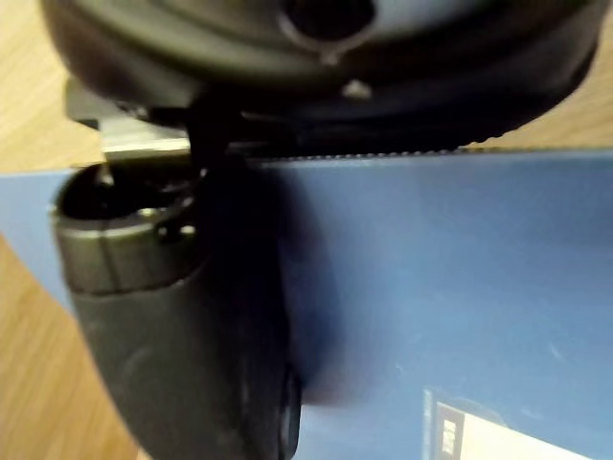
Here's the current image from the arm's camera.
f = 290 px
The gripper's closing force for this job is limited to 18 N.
Operator: So how far away from us is pixel [345, 287] in this picture? No need to be exact. Say it as you would aloud.
Robot: three inches
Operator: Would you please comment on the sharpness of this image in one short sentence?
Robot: The image is rather soft and blurry.
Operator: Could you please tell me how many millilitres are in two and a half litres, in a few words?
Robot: 2,500 millilitres
Operator: Find the depth of the blue folder at [459, 287]. No need to be exact. Say it as you would aloud.
Robot: three inches
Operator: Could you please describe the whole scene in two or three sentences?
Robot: A flat blue item, possibly a folder or binder, lies on a light wood-coloured surface, with a pale label partly visible near the bottom right. Dark, rounded equipment fills the top of the view, and a black finger-like part extends down on the left.
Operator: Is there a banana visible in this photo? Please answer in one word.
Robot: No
Operator: Judging from the image, how far is pixel [366, 86] from the blue folder at [459, 287]? No need to be exact. Say it as you would aloud.
Robot: two inches
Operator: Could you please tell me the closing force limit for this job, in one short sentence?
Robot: The closing force is limited to 18 N.
